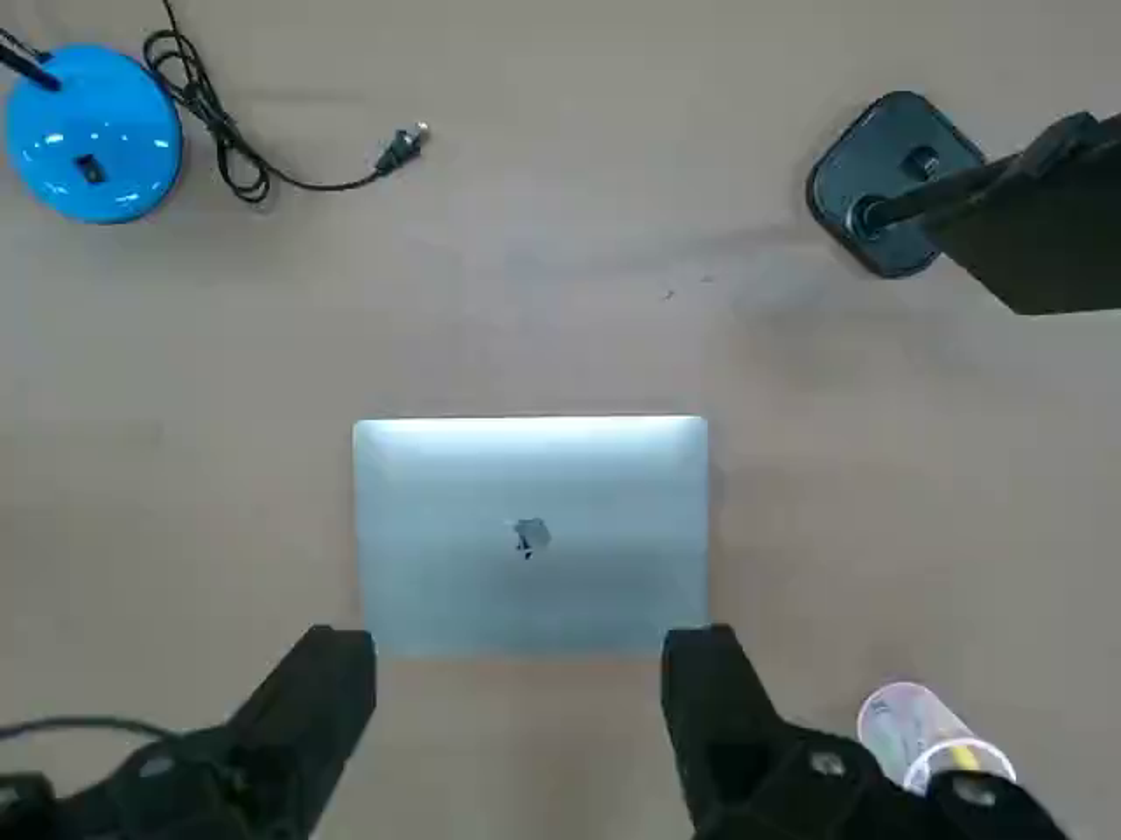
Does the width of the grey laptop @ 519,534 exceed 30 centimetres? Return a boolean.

False

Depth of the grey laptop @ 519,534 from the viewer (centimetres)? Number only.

59.0

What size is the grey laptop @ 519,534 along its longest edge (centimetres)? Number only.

30.5

